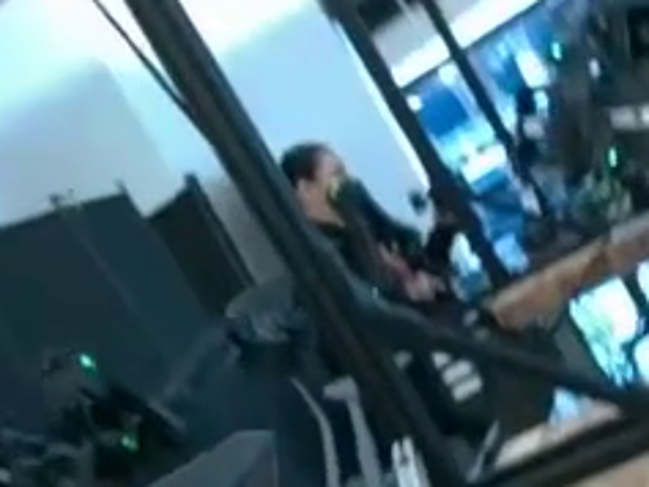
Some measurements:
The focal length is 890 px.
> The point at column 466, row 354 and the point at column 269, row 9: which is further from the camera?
The point at column 269, row 9.
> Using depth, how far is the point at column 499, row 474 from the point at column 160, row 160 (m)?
Roughly 3.22 m.
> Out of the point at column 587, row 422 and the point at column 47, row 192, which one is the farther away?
The point at column 47, row 192.
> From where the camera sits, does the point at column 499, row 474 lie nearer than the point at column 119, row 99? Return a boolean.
True
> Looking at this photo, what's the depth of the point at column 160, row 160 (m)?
Roughly 3.90 m.
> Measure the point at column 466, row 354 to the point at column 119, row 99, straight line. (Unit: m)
Roughly 3.36 m.
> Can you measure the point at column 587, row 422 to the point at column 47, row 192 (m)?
Roughly 3.53 m.
